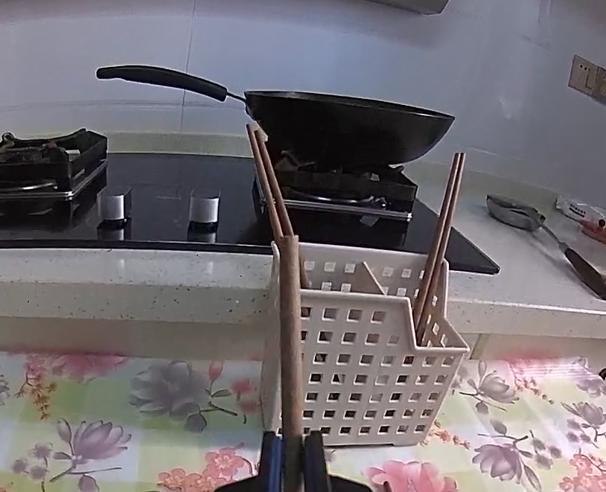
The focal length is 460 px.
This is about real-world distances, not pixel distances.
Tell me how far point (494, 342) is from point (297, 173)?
0.323m

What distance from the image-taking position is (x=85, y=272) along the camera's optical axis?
0.379m

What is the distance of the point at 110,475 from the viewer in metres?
0.286

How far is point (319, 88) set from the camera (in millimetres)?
924

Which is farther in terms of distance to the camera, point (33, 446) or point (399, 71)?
point (399, 71)

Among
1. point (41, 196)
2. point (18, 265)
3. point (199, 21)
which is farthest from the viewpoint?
point (199, 21)

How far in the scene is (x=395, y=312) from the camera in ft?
0.988

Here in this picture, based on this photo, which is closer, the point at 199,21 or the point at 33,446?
the point at 33,446

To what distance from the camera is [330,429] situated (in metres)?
0.340

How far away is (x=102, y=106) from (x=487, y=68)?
2.753 feet

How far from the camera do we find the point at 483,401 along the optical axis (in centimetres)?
44.1

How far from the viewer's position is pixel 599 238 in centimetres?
85.5

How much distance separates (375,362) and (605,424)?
347 millimetres

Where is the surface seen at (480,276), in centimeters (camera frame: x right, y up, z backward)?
(20.5, -3.0, -50.4)

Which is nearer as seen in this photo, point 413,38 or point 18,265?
point 18,265

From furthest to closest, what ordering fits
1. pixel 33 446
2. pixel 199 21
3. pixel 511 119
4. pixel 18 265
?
1. pixel 511 119
2. pixel 199 21
3. pixel 18 265
4. pixel 33 446

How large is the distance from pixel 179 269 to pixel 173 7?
66.1 cm

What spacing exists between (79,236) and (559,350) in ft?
1.949

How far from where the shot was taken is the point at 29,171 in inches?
20.76

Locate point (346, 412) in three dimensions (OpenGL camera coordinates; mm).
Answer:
(35, -128, -338)

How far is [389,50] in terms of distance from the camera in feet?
2.995

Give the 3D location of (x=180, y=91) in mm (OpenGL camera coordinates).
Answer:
(-242, 321, -877)

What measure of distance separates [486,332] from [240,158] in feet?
1.848
